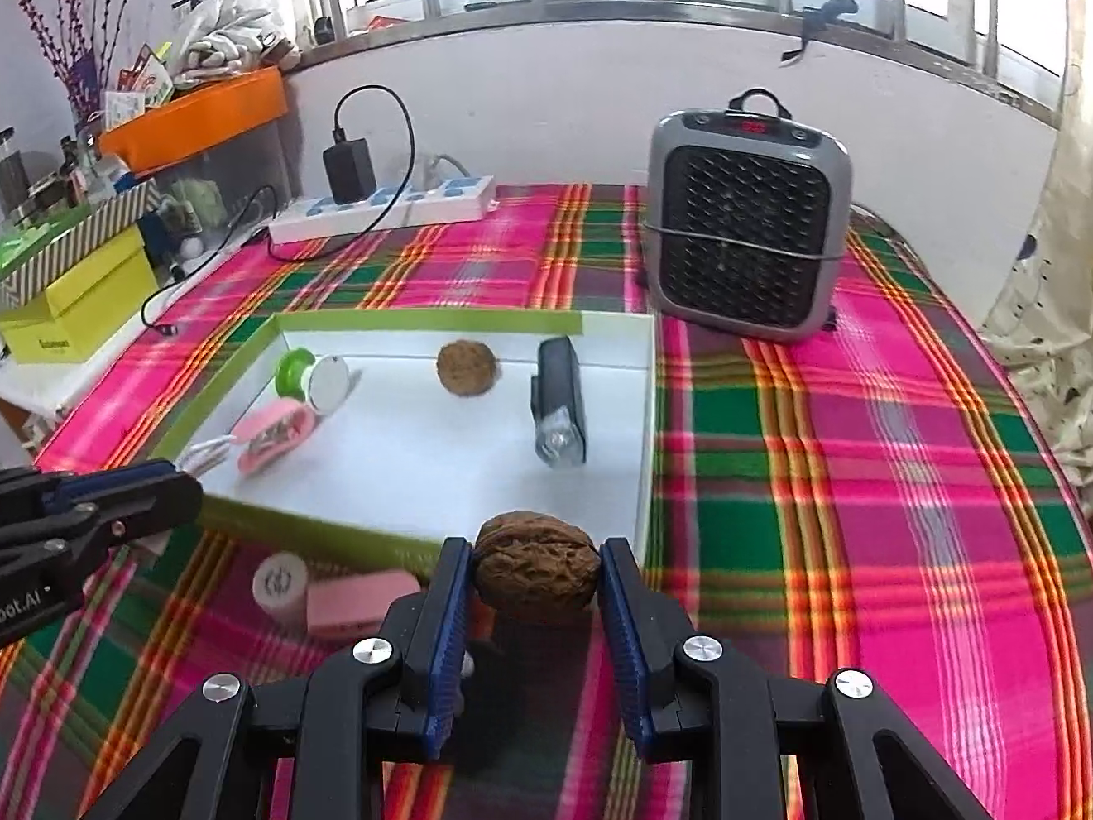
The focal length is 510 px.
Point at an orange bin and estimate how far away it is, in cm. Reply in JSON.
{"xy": [213, 114], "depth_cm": 42.8}
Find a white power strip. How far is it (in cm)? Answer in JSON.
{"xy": [467, 196], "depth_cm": 44.9}
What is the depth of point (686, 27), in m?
0.401
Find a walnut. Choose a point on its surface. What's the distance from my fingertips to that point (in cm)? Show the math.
Where the fingertips would meet: pixel (534, 565), depth ≈ 12.9 cm
Walnut: pixel (535, 566), depth ≈ 10.3 cm
Ahead = object depth - fingertip depth = 10.3 - 12.9 = -2.6 cm
Right of the fingertips ≈ 0.0 cm
Down from the fingertips ≈ -0.7 cm
Distance = √(ahead² + right² + down²) = √((-2.6)² + 0.0² + (-0.7)²) = 2.7 cm
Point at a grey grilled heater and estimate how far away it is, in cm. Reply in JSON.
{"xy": [747, 219], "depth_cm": 23.7}
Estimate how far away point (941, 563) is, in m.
0.165
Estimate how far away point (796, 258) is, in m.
0.235
